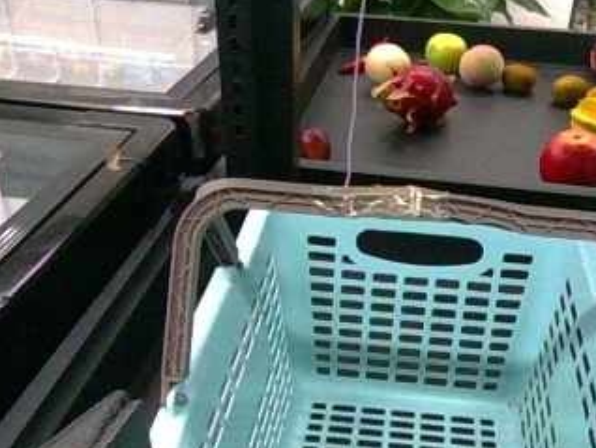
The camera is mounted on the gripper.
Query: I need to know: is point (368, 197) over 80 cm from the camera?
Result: Nope
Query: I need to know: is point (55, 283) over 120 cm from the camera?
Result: Nope
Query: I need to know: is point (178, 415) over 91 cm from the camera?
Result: Nope
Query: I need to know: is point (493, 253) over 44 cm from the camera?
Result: Yep
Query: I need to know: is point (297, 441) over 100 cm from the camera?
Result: Nope
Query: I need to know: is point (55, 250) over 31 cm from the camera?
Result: Yep
